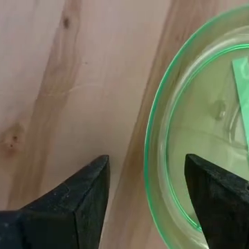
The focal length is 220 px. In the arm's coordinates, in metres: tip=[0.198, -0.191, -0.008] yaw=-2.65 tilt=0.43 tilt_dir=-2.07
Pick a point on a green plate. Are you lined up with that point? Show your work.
Green plate: at (235, 118)
Going straight down, the gripper lands at: (138, 160)
Gap right in the picture ≈ 0.062 m
Gap up in the picture ≈ 0.021 m
Picture right, in the arm's axes = (cos(yaw), sin(yaw)) = (cos(-2.65), sin(-2.65)) = (-0.882, -0.472)
Picture up, in the arm's axes = (-sin(yaw), cos(yaw)) = (0.472, -0.882)
Move = gap right × picture right + gap up × picture up = 0.062 × (-0.882, -0.472) + 0.021 × (0.472, -0.882) = (-0.045, -0.048) m
Target = tip + move = (0.198, -0.191) + (-0.045, -0.048) = (0.153, -0.239) m
Length of the move = √((-0.045)² + (-0.048)²) = 0.066 m
Lined up (within 0.02 m)? 0.066 ≥ 0.02, so no
